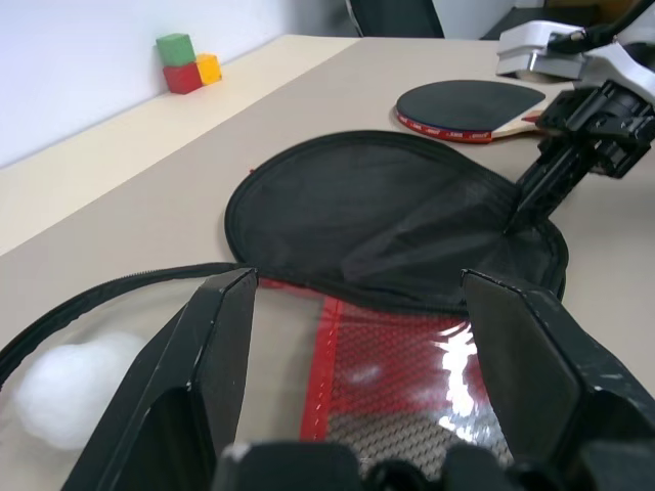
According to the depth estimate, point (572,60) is 0.243 m from the camera.
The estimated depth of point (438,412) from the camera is 0.187 m.
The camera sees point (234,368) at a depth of 0.078 m.
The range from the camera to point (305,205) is 0.349 m.
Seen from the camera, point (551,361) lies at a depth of 0.065 m.
